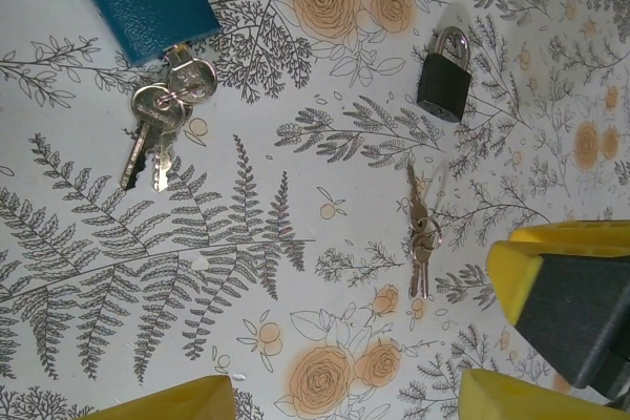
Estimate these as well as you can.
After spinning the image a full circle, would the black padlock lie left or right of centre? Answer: Right
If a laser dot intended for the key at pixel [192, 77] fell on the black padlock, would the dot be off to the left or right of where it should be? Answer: Right
